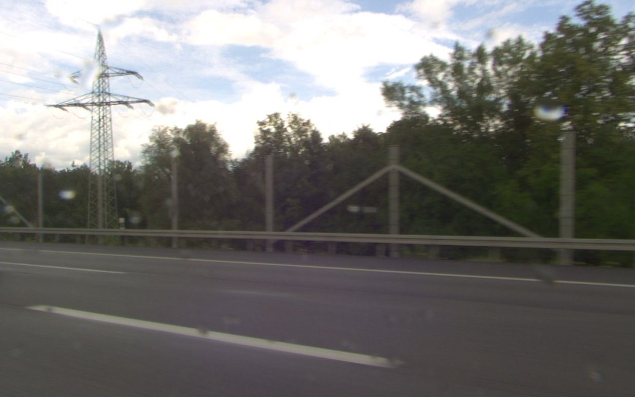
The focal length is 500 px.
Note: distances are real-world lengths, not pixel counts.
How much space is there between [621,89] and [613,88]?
73 cm

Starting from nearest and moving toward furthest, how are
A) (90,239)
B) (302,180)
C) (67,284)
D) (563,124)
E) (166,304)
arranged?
(166,304)
(67,284)
(90,239)
(563,124)
(302,180)

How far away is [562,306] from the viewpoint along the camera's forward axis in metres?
8.38

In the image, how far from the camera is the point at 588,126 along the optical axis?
3682cm

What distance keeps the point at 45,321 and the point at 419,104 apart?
4125 centimetres

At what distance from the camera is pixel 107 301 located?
8372 millimetres

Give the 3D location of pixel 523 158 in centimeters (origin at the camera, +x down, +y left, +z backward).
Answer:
(-326, -1731, -4345)

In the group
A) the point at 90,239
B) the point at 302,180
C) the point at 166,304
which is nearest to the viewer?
the point at 166,304

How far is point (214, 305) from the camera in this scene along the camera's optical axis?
26.6 feet

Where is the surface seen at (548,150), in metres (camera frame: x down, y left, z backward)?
(-3.13, -15.80, -35.52)

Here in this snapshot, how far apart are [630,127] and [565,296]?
107 ft

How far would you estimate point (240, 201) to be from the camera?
2018 inches

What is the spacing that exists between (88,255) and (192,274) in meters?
7.55

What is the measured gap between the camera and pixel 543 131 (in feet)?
122

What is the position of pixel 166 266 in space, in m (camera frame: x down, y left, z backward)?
(1.86, 4.26, -13.91)

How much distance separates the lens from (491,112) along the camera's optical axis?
41.2 meters

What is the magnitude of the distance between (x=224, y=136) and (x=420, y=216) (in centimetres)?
2549

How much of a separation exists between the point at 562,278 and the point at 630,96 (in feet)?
97.4

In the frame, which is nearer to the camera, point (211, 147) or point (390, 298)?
point (390, 298)

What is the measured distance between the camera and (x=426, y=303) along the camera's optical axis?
8.47 metres

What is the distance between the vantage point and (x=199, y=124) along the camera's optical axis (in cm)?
5071

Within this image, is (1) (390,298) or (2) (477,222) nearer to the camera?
(1) (390,298)

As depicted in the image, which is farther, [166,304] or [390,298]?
[390,298]
